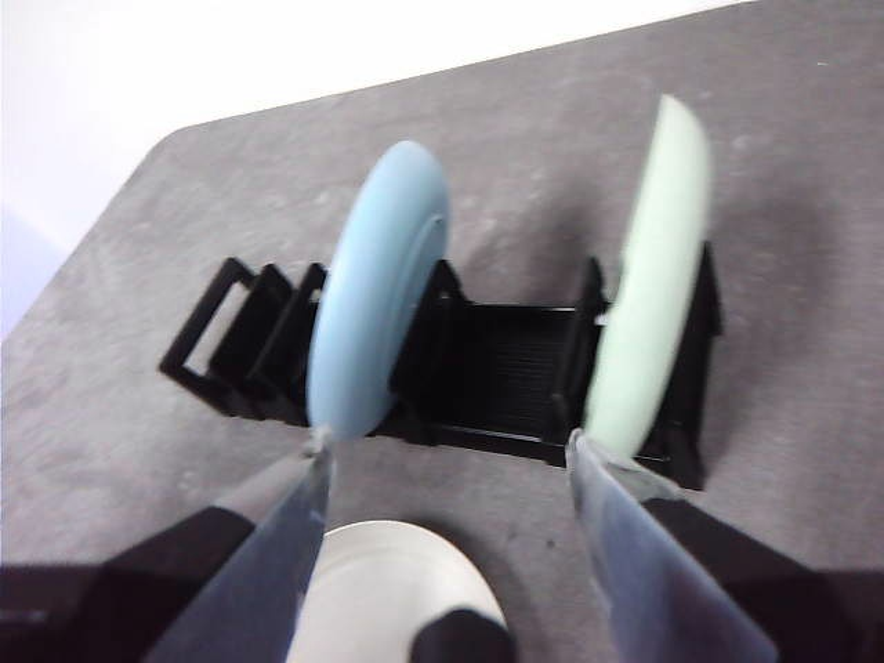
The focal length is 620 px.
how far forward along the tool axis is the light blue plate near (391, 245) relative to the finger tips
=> About 203 mm, forward only.
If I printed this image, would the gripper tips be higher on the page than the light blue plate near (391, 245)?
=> No.
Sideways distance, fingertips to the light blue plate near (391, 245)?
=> From here, 31 mm to the left.
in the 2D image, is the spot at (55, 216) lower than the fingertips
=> No.
